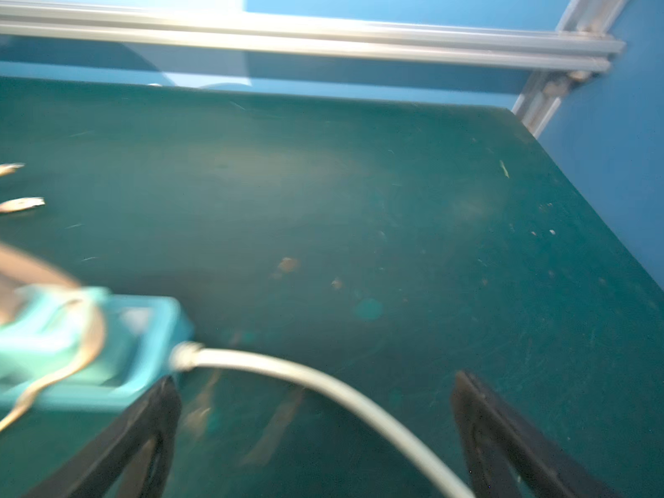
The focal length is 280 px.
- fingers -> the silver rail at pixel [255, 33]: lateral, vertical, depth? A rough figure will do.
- 70mm to the left; 141mm up; 356mm forward
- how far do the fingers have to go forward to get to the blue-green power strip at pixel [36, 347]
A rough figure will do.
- 21mm
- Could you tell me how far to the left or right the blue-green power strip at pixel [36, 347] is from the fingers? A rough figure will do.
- 113mm to the left
